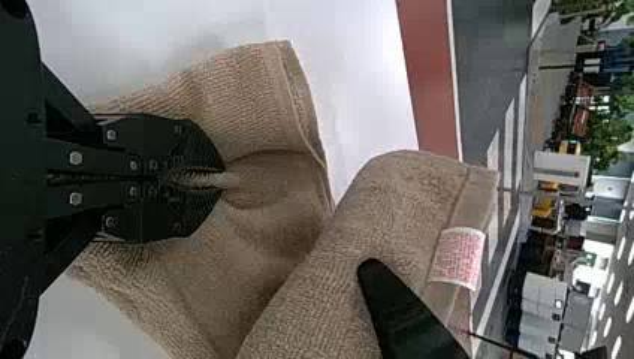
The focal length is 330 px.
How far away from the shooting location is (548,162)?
18.224 feet

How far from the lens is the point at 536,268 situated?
19.767 ft
